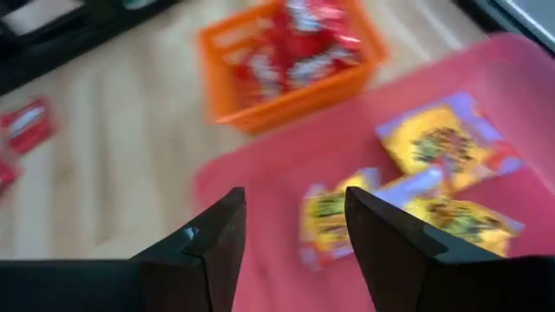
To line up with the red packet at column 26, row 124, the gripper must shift left.
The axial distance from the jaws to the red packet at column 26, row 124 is 260 millimetres.
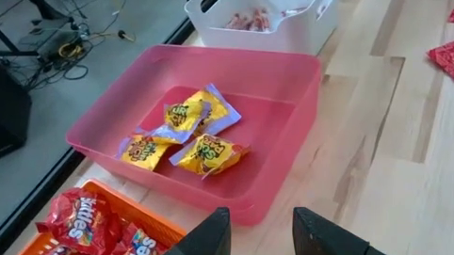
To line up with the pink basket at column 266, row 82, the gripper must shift right.
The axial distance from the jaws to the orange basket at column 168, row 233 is 136 millimetres.
